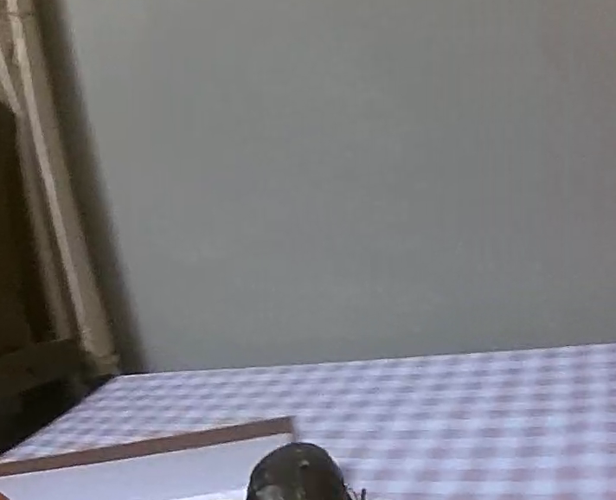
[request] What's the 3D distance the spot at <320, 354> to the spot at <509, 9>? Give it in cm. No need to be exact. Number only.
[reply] 40
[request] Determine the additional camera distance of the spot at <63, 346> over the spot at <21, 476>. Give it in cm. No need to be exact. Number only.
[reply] 34
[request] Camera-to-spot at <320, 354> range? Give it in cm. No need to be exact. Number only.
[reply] 68
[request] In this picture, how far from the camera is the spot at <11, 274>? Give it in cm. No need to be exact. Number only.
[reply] 73
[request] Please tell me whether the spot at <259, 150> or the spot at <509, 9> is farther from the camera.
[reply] spot at <259, 150>
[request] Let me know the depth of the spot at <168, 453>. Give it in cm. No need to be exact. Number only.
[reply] 39
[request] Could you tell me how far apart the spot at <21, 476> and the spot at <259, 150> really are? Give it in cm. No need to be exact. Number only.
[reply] 41
